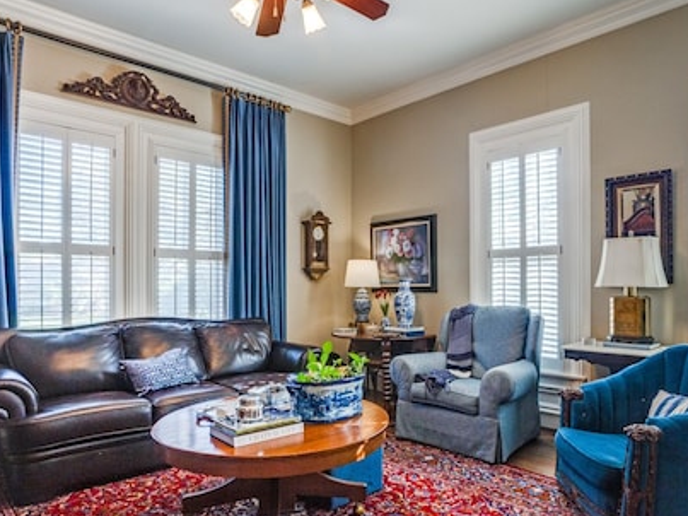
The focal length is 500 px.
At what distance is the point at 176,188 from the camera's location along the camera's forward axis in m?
4.49

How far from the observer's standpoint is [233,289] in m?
4.63

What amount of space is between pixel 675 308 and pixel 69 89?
180 inches

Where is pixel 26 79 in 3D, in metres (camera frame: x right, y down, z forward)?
(-2.23, -1.25, 3.80)

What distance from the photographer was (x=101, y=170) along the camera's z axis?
4.10 meters

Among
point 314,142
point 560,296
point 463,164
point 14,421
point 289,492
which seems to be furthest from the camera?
point 314,142

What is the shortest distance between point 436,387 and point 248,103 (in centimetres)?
314

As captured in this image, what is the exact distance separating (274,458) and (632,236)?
9.43 feet

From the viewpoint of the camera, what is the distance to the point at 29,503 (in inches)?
107

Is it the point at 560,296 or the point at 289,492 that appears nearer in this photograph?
the point at 289,492

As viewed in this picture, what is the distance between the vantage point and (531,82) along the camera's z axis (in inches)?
164

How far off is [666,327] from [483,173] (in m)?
1.94

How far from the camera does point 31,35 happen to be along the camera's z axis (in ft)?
12.6

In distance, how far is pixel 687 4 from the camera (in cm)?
331

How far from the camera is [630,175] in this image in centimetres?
352

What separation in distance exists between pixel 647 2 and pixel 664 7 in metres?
0.12

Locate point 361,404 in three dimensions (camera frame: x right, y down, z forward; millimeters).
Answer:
(90, 741, 2497)

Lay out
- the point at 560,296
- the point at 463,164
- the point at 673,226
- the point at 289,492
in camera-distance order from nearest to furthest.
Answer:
the point at 289,492
the point at 673,226
the point at 560,296
the point at 463,164

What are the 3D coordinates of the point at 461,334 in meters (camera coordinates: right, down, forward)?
(0.95, 0.61, 3.95)

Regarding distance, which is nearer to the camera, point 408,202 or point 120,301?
point 120,301

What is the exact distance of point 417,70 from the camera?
472 centimetres

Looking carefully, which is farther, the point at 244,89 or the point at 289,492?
the point at 244,89

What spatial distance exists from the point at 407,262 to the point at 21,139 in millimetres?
3294
